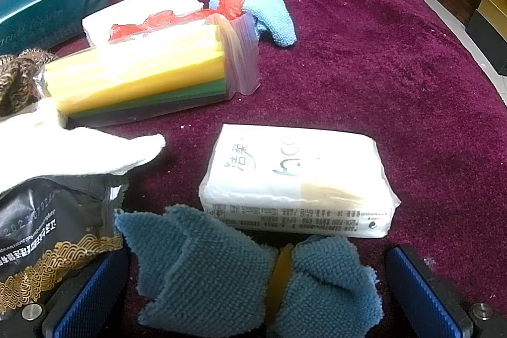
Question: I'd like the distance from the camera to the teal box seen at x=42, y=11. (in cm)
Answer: The teal box seen at x=42, y=11 has a depth from the camera of 16.6 cm.

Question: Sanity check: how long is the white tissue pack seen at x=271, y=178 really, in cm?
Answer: The estimate for the length of the white tissue pack seen at x=271, y=178 is 6.5 cm.

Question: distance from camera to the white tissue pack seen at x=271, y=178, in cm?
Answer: The white tissue pack seen at x=271, y=178 appears at a camera distance of 10.3 cm.

